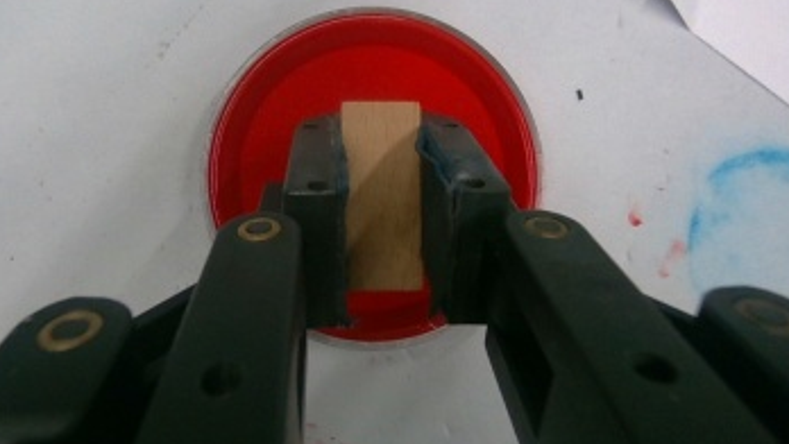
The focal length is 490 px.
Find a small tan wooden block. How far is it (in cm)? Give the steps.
Pixel: (379, 123)
Edges: (380, 103), (380, 288)
Apparent size = 288 - 103 = 185 px
Real size ≈ 3.8 cm
Distance = focal length * real size / apparent size = 490 * 3.8 / 185 = 10.1 cm
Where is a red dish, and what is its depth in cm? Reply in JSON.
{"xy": [363, 55], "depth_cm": 11.7}
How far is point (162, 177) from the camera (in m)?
0.128
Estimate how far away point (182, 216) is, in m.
0.127
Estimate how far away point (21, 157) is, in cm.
12.8
